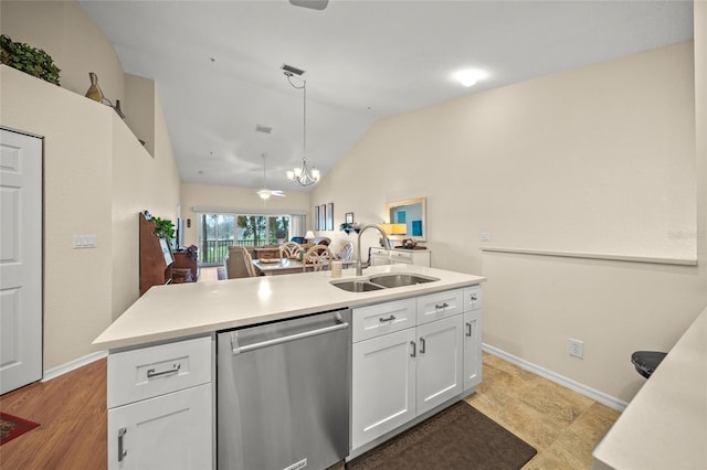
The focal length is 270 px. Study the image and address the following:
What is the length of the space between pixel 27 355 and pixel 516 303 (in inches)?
164

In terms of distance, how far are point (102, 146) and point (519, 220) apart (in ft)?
13.3

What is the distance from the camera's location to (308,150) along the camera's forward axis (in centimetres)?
648

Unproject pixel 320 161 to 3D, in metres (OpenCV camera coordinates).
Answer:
(-0.87, -1.96, 7.10)

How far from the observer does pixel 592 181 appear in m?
2.24

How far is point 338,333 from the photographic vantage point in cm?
137

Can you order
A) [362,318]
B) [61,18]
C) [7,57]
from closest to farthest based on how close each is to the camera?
[362,318] → [7,57] → [61,18]

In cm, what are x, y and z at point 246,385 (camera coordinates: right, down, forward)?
(-46, 65, 115)

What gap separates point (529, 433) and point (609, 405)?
0.84 m

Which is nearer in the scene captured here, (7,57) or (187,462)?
(187,462)

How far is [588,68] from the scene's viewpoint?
7.46ft

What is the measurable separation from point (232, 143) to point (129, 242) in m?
3.71

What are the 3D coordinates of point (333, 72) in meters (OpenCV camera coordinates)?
(-0.25, -1.99, 3.25)

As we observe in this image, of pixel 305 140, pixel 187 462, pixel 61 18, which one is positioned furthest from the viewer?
pixel 305 140

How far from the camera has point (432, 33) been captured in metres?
2.32

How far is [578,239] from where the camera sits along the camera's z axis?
7.61 feet

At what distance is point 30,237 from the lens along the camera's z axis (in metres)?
2.06

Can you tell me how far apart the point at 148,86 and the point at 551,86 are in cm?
503

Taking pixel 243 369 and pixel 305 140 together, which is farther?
pixel 305 140

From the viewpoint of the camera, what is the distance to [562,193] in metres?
2.42

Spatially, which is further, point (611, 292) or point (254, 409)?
point (611, 292)

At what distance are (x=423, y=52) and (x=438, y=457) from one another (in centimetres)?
325

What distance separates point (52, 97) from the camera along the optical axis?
2.12m
